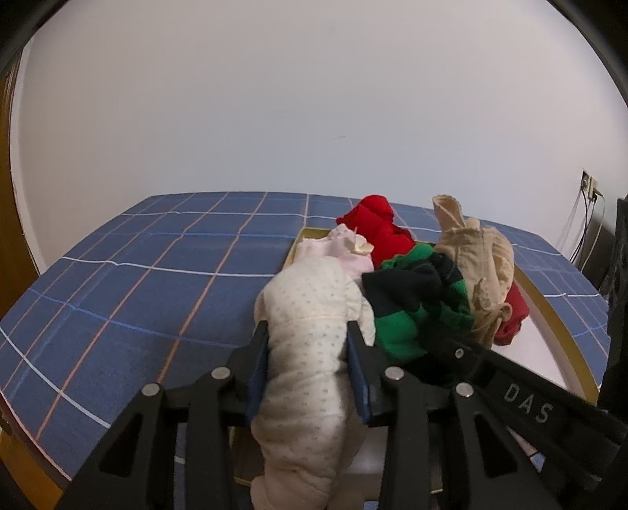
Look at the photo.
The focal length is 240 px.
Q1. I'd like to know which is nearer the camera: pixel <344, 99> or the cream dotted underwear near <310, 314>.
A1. cream dotted underwear near <310, 314>

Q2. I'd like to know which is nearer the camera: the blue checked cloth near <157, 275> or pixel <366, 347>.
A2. pixel <366, 347>

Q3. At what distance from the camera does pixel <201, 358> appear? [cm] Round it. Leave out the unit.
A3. 16

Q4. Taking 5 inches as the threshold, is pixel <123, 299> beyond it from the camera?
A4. Yes.

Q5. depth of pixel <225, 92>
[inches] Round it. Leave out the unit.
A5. 16

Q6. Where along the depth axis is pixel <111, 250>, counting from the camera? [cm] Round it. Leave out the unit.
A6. 28

